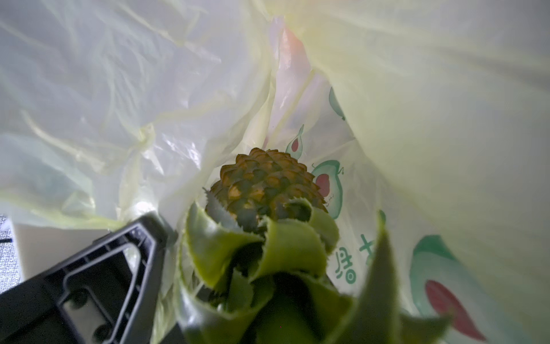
> How far is the surface at (x=479, y=282) from where the picture was taken in millimetres? Return JSON.
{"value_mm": 149}
> How far is the surface at (x=83, y=308) from where the picture was taken in millimetres? Return JSON.
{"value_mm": 99}
> How far is the surface at (x=282, y=275) from where the picture was taken in millimetres? Return JSON.
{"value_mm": 65}
> How far is the surface at (x=292, y=281) from where the picture was taken in millimetres? Return JSON.
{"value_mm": 66}
> How far is the surface at (x=463, y=316) from where the picture was taken in millimetres? Return JSON.
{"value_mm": 154}
> How far is the surface at (x=64, y=277) from where the picture was taken in millimetres? Return JSON.
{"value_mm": 103}
> distance from camera to the surface at (x=118, y=316) in millimetres? Return JSON.
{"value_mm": 94}
